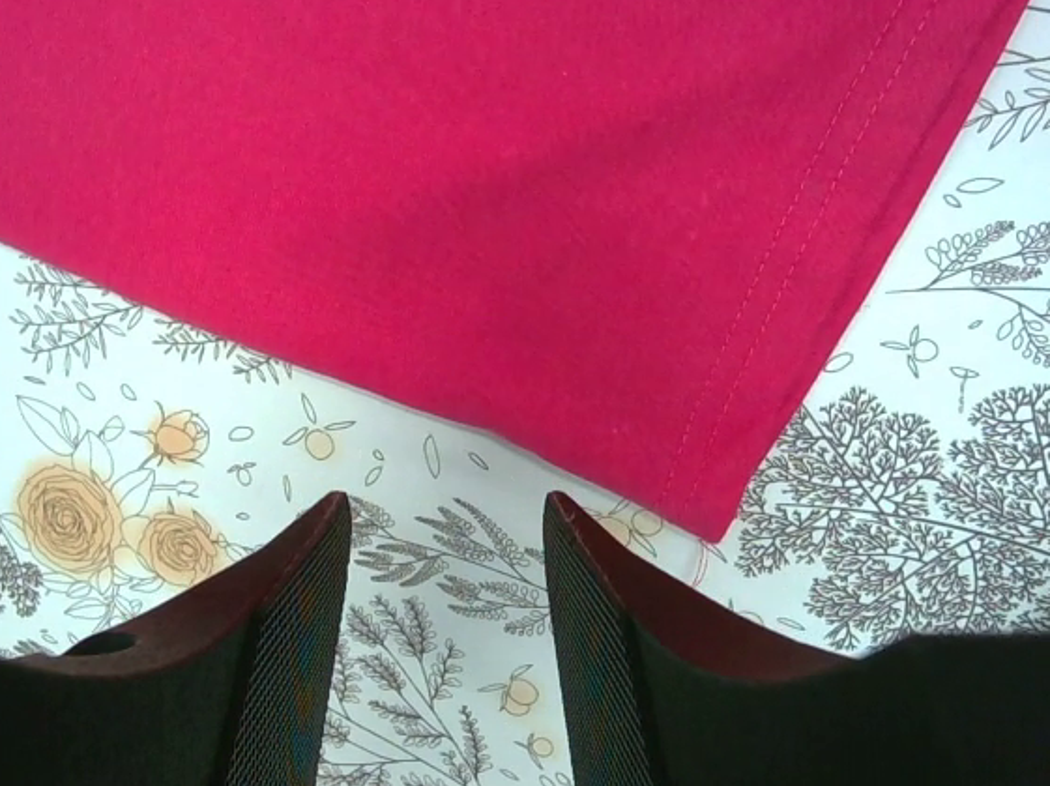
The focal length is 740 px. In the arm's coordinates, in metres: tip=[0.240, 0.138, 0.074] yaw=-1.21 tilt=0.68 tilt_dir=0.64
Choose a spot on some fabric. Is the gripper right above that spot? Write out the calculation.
Fabric: pixel (328, 161)
Going straight down, the gripper lands at: (494, 435)
Error right in the picture ~ -0.045 m
Error up in the picture ~ 0.075 m
Picture right, in the arm's axes = (cos(yaw), sin(yaw)) = (cos(-1.21), sin(-1.21)) = (0.353, -0.936)
Picture up, in the arm's axes = (-sin(yaw), cos(yaw)) = (0.936, 0.353)
Move = error right * picture right + error up * picture up = -0.045 * (0.353, -0.936) + 0.075 * (0.936, 0.353) = (0.054, 0.069) m
New position = tip + move = (0.240, 0.138) + (0.054, 0.069) = (0.294, 0.207) m
Length of the move = sqrt(0.054**2 + 0.069**2) = 0.088 m
Lined up (within 0.02 m)? 0.088 >= 0.02, so no
